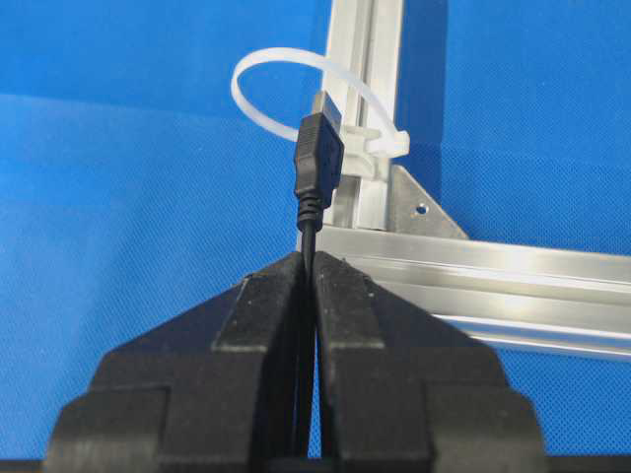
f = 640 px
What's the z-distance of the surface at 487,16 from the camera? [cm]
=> 29.6
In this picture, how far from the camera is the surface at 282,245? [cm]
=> 25.1
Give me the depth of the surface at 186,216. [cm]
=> 25.6
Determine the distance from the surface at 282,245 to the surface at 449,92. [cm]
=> 10.2
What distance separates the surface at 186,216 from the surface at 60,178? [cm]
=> 5.6
